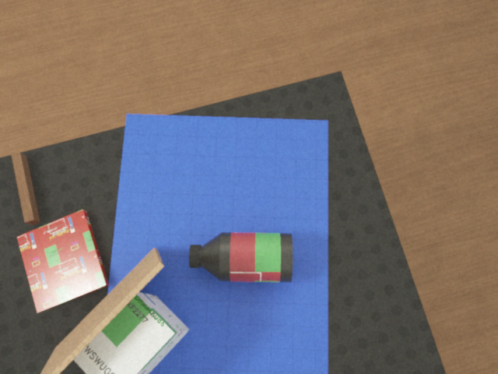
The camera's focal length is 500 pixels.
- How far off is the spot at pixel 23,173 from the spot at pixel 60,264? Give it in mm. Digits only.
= 137
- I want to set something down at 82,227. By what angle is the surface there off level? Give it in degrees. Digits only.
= 8
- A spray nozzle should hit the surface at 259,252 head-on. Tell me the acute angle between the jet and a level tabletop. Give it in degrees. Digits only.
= 86
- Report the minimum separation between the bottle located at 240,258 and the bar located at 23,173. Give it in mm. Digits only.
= 218
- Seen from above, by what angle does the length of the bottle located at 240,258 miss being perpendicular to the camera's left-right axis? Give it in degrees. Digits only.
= 87
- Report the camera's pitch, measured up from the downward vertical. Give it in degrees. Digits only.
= 14
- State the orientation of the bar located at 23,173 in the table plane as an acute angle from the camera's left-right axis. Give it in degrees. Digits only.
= 73
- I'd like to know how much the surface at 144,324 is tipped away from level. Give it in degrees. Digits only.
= 0
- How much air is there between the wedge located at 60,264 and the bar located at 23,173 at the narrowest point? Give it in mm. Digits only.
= 8
